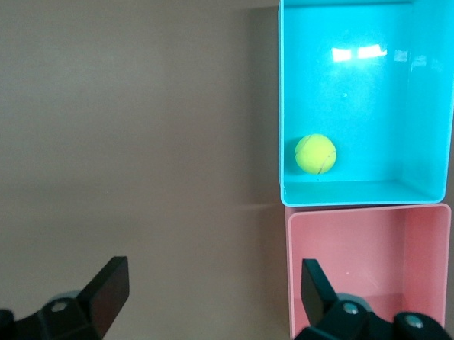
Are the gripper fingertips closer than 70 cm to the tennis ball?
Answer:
yes
